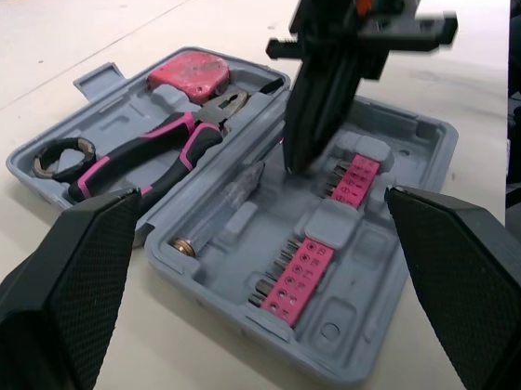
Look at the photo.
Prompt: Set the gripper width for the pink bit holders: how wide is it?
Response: Maybe 1.6 centimeters.

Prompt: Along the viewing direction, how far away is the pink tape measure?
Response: I'd estimate 31.5 centimeters.

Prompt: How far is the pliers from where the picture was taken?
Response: I'd estimate 24.8 centimeters.

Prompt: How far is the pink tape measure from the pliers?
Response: 9.4 centimeters or so.

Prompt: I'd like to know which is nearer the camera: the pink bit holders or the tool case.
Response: It looks like the pink bit holders is nearer.

